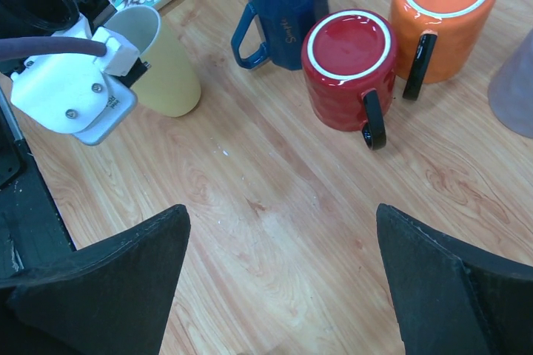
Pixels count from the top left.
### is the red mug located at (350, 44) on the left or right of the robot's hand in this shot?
right

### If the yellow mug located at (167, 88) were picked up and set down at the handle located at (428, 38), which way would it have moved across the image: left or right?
right

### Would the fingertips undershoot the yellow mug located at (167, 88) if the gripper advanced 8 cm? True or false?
true

